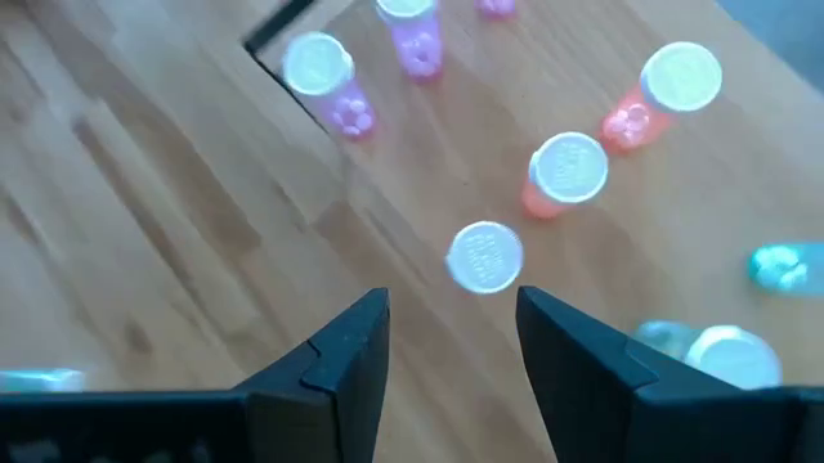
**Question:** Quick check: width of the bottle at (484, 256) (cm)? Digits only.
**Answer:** 2.8

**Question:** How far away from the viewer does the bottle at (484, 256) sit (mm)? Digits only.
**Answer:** 152

